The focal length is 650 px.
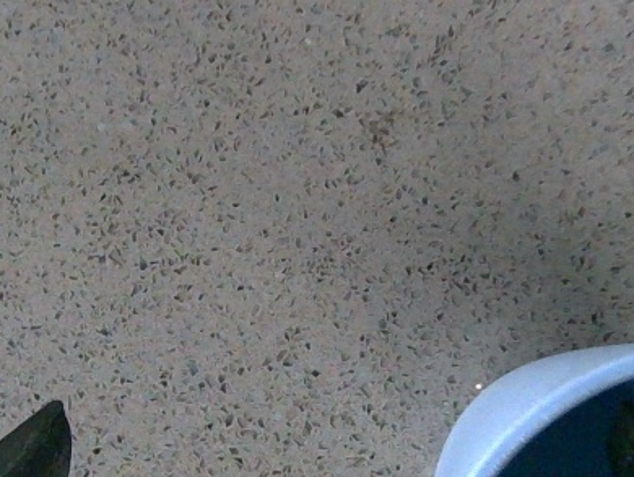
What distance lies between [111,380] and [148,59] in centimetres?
10.4

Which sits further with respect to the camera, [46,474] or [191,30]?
[191,30]

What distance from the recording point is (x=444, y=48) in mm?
202

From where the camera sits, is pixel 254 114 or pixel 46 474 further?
pixel 254 114

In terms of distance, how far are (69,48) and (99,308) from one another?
3.49 inches

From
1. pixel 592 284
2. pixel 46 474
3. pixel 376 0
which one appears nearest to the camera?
pixel 46 474

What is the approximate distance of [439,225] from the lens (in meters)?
0.194

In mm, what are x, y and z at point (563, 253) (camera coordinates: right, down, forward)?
(70, 4, 189)

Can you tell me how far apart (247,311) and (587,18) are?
132 millimetres

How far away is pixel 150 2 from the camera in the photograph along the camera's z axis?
21.6 cm

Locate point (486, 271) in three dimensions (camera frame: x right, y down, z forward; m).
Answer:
(0.049, 0.010, 0.190)

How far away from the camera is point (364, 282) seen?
0.193m

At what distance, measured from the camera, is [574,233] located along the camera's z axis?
19.0 cm

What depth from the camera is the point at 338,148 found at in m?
0.200

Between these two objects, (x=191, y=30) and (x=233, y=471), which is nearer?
(x=233, y=471)

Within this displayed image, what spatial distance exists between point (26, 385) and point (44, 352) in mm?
12

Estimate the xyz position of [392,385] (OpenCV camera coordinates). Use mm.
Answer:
(22, 43, 188)

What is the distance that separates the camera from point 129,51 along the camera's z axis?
214 millimetres

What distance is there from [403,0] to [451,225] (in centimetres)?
7.1

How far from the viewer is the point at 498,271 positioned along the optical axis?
0.190 metres

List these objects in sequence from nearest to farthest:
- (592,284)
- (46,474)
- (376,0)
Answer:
(46,474) → (592,284) → (376,0)

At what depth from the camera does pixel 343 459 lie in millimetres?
186

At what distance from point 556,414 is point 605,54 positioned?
14.7cm
